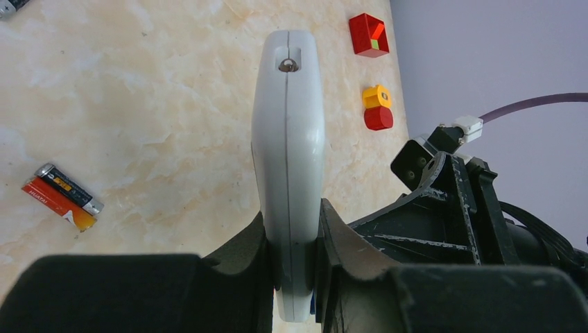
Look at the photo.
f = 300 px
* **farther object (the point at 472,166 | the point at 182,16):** The point at 182,16.
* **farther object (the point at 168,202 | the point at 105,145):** The point at 168,202.
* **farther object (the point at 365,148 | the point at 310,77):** The point at 365,148.
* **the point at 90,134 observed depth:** 20.7 cm.
